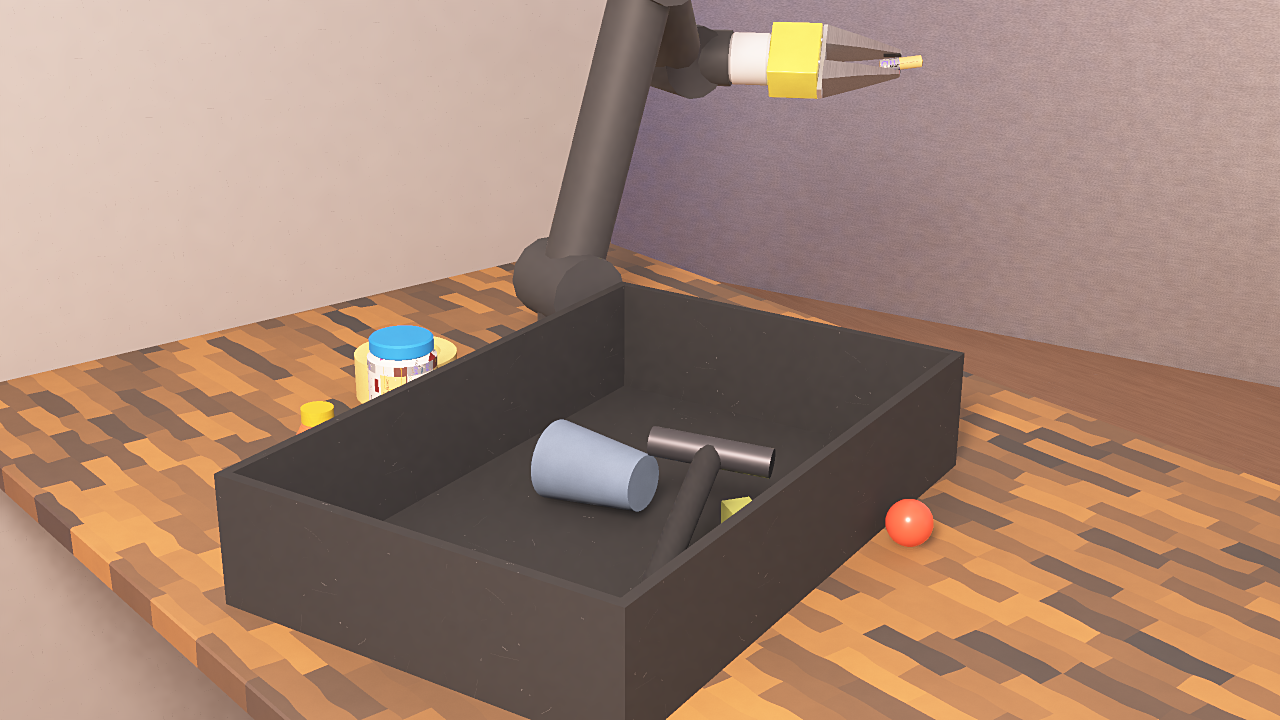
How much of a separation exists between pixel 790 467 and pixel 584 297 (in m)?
0.318

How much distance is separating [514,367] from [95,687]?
77.3cm

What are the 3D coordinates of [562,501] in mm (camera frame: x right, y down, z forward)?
(-73, 134, 1583)

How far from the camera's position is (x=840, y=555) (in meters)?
1.465

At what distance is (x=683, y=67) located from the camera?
2.020 metres

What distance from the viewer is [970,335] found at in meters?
3.914

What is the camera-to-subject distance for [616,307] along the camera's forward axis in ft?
5.947

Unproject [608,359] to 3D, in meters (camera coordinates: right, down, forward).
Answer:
(-0.034, -0.001, 1.820)

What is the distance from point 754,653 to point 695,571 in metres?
0.133

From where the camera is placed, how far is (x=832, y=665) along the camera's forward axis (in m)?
1.316

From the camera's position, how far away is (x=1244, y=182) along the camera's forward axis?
11.561 feet

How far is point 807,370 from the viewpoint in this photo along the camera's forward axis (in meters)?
1.721

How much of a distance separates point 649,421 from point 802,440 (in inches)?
6.46

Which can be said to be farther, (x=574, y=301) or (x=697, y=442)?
(x=574, y=301)

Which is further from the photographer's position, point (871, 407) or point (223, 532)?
point (871, 407)

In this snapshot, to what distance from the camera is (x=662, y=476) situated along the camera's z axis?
64.41 inches

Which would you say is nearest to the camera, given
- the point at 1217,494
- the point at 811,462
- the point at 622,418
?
the point at 811,462
